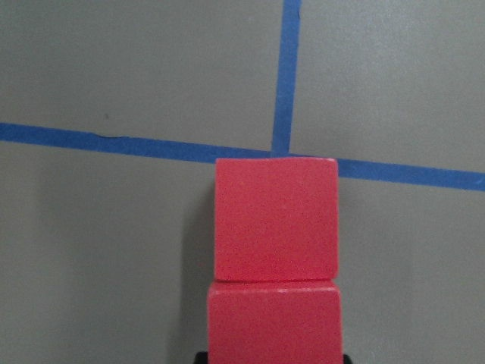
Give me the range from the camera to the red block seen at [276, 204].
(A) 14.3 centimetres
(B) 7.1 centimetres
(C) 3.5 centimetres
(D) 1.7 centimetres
A
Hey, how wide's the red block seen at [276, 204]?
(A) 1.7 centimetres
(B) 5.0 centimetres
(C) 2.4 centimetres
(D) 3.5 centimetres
B
